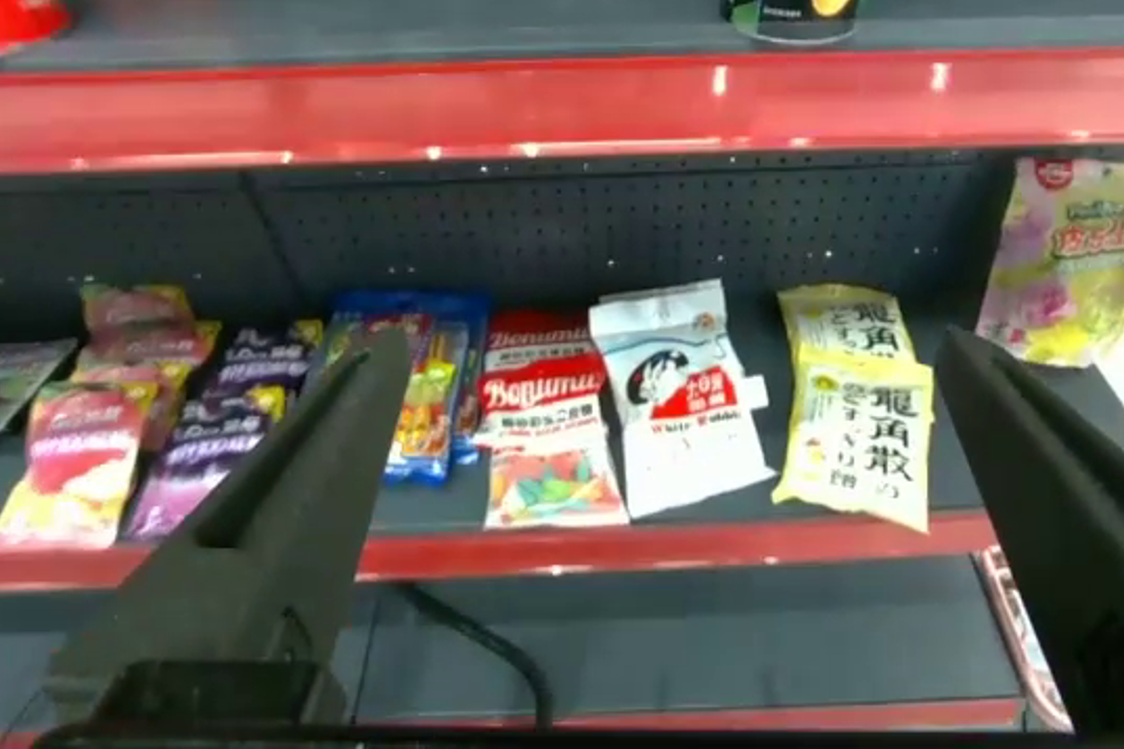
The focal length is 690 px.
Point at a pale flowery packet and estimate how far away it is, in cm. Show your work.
Pixel: (1091, 258)
Edges: (1060, 365), (1113, 161)
Size in pixels = √((1113 - 1060)² + (365 - 161)²) = 211 px
Physical size ≈ 20.5 cm
Distance from the camera = focal length · physical size / size in pixels = 690 · 20.5 / 211 = 67.0 cm
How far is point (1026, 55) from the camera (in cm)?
30.1
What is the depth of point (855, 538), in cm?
61.7
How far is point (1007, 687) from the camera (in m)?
0.898
